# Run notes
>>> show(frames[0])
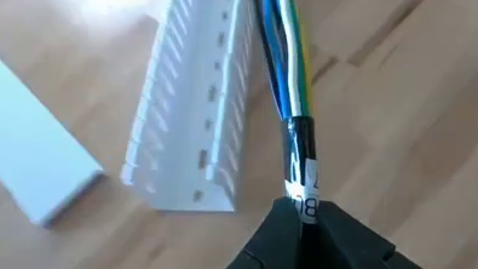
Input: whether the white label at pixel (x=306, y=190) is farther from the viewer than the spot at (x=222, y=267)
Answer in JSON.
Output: {"estimate": false}
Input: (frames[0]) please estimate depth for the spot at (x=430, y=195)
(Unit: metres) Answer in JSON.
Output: {"estimate_m": 0.216}
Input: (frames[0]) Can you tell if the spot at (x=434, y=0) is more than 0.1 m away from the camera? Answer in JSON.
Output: {"estimate": true}
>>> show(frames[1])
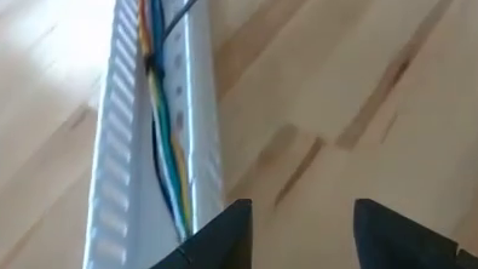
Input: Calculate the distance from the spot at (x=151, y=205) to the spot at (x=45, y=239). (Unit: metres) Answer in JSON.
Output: {"estimate_m": 0.063}
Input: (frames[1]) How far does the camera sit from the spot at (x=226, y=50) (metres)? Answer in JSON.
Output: {"estimate_m": 0.271}
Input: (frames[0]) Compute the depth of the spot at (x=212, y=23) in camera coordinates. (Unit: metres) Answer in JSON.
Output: {"estimate_m": 0.316}
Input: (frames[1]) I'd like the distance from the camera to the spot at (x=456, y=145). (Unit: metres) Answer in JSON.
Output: {"estimate_m": 0.194}
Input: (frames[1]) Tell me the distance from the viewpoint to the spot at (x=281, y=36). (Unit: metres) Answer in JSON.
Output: {"estimate_m": 0.266}
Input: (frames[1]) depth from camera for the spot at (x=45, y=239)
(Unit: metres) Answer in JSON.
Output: {"estimate_m": 0.223}
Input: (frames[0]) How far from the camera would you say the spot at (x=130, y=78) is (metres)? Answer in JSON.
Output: {"estimate_m": 0.307}
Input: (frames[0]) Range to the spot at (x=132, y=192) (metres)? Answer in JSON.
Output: {"estimate_m": 0.258}
